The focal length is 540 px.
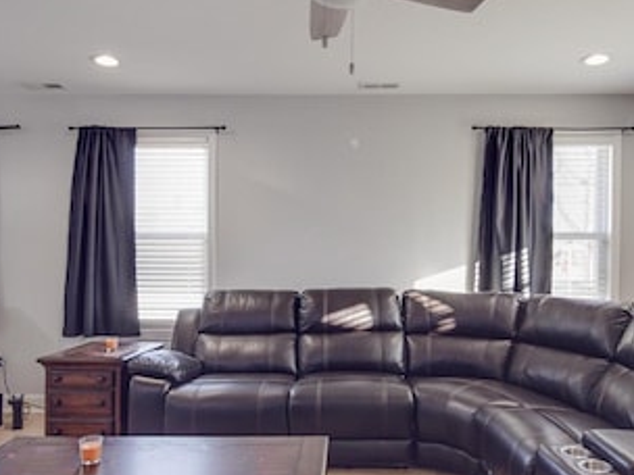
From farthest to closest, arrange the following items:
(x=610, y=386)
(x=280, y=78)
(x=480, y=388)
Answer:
(x=280, y=78) → (x=480, y=388) → (x=610, y=386)

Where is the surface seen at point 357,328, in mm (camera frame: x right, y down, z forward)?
(315, 674, 3908)

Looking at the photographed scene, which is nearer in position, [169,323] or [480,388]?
[480,388]

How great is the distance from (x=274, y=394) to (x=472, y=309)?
5.07 ft

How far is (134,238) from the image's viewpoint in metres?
4.60

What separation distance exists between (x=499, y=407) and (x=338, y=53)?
239 centimetres

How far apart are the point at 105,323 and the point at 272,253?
1.47 meters

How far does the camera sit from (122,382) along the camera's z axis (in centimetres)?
351

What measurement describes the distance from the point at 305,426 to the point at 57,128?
10.7ft

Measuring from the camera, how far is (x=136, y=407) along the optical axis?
134 inches

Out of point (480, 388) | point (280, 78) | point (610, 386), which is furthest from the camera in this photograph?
point (280, 78)

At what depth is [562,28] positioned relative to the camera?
120 inches

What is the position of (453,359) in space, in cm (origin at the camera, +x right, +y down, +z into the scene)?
(97, 86, 368)

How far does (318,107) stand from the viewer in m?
4.50

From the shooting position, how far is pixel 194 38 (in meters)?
3.36

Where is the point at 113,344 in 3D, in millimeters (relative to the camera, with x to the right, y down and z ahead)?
(-1402, 763, 3854)

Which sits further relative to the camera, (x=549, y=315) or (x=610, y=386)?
(x=549, y=315)

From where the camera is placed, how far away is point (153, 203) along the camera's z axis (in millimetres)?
4658

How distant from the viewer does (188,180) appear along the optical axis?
464cm

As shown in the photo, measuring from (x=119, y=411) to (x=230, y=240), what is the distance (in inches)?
64.1

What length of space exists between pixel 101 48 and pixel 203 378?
7.35 feet

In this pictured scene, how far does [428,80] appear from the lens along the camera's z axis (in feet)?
13.2
